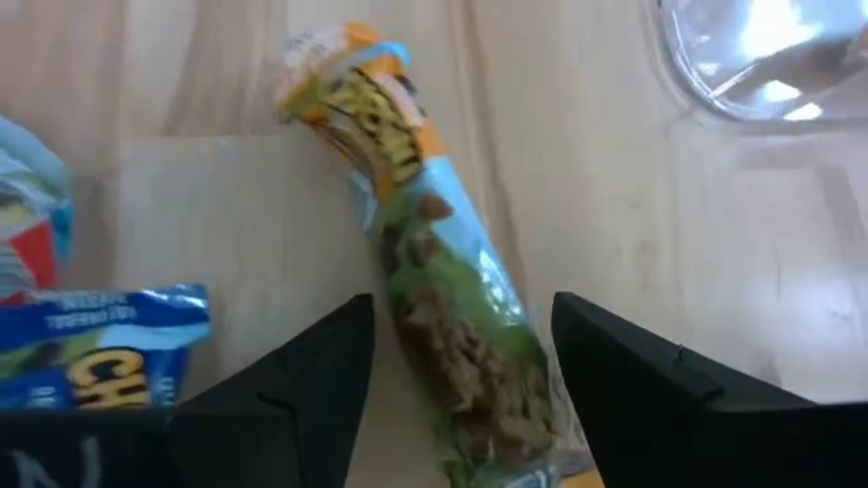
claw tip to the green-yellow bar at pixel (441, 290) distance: 0.02m
